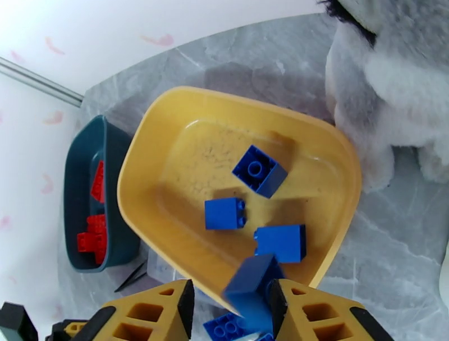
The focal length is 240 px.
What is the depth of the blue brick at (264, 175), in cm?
23.0
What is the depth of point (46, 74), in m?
0.44
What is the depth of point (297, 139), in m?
0.21
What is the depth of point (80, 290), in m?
0.39
